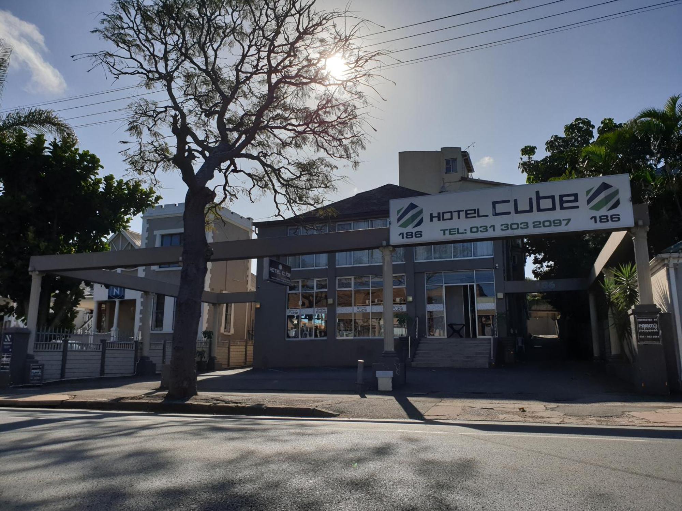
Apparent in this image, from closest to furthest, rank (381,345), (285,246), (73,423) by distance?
(73,423), (285,246), (381,345)

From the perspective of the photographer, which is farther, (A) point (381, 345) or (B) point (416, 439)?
(A) point (381, 345)

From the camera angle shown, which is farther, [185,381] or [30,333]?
[30,333]

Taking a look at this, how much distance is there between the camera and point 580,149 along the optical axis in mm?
26828

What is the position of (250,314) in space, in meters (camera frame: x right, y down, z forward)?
(-6.45, 4.24, 38.06)

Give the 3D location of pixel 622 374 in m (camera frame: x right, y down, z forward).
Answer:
(8.11, 3.42, 15.38)

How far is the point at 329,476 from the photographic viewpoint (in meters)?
4.67

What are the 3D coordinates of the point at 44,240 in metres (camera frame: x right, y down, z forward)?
(-11.39, -0.57, 20.52)

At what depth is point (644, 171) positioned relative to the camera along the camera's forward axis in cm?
1786

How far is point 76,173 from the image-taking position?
21.2 metres

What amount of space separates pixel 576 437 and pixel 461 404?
15.5 feet

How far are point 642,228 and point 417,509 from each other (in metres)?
11.3

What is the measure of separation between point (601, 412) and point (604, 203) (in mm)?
5396

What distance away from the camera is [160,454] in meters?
5.54

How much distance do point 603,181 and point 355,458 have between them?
10.6 meters

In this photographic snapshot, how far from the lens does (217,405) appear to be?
11.7m

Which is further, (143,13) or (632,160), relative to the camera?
(632,160)

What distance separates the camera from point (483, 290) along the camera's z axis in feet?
85.4

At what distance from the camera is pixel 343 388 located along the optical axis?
1487 cm

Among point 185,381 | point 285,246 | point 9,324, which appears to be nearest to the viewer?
point 185,381

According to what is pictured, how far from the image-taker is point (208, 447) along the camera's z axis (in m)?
5.96

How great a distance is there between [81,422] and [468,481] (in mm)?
6514

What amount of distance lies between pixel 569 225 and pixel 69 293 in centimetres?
1914
